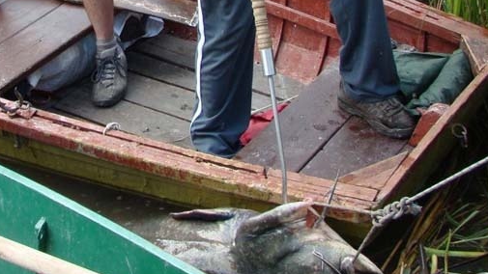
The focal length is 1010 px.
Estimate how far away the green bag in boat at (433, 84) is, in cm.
383.0
